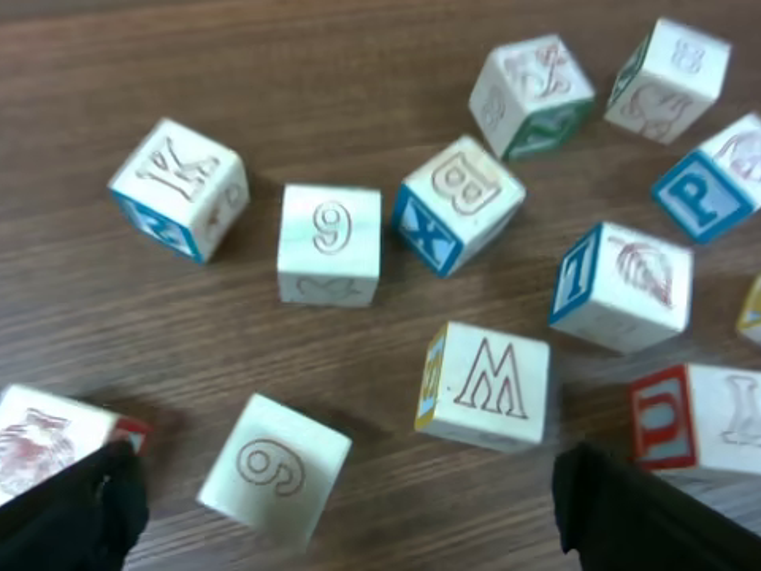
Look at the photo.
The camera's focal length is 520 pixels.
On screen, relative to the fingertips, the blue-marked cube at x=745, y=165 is higher.
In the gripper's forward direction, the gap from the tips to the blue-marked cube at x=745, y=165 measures 10.8 cm.
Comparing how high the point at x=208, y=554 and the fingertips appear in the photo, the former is lower.
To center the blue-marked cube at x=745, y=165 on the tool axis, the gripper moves 13.6 cm to the right and 3.2 cm up.
